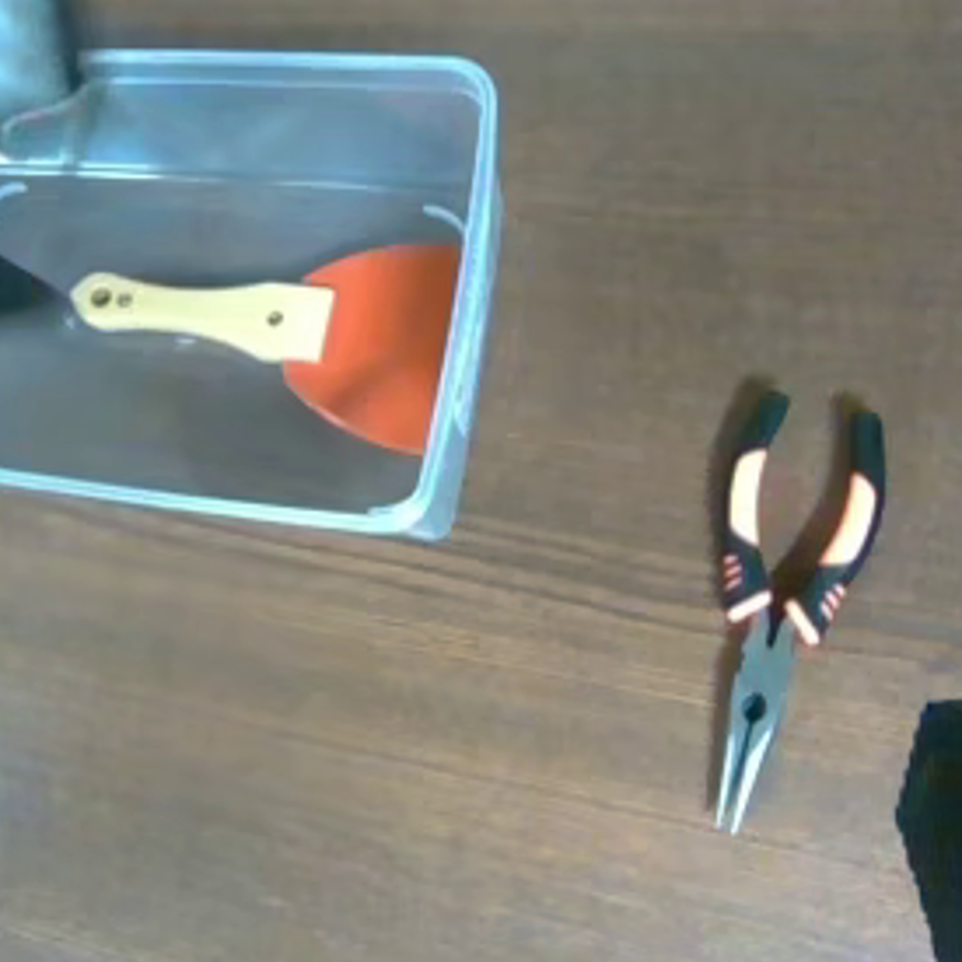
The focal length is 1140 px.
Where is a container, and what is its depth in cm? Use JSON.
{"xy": [222, 169], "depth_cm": 56.9}
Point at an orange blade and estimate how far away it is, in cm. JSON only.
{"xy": [372, 379], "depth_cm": 49.8}
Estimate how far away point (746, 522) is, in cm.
43.7
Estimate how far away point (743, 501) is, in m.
0.44
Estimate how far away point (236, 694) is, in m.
0.48
